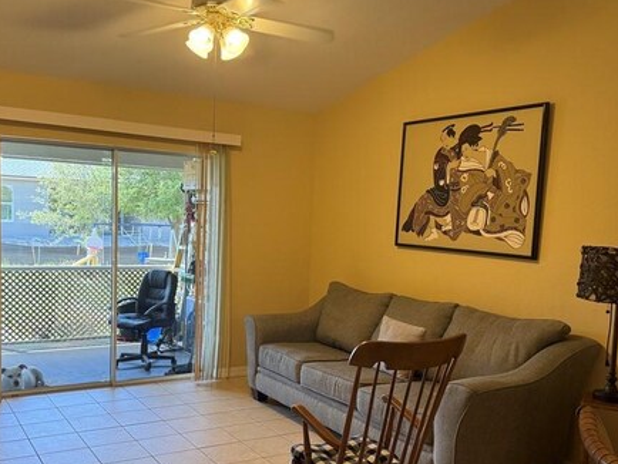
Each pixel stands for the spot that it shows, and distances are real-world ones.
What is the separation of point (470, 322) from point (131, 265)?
2.78 m

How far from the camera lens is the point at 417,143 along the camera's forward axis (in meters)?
4.62

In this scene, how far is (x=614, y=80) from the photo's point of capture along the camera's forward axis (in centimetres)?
350

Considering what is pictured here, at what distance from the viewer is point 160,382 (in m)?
5.06

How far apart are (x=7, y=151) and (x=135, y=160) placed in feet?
3.23

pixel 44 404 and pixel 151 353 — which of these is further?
pixel 151 353

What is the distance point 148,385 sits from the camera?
4.96 meters

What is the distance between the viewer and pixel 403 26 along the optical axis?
167 inches

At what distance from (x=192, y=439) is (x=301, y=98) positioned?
306cm

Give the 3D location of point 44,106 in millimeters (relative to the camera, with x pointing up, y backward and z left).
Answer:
(944, -4448, 1982)

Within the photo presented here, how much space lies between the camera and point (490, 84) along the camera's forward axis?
4.17 metres

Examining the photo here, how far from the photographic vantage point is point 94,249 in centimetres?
482

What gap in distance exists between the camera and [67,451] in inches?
134

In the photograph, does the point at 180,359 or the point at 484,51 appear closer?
the point at 484,51

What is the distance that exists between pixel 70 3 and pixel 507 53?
107 inches

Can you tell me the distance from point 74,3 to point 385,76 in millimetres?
2477

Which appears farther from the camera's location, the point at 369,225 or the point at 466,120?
the point at 369,225

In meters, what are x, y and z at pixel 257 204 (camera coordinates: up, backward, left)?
(0.25, -5.44, 0.47)

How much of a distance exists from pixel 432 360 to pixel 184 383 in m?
3.28

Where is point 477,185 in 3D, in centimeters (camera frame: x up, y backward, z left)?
(30, -414, -112)

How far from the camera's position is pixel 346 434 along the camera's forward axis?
226 cm
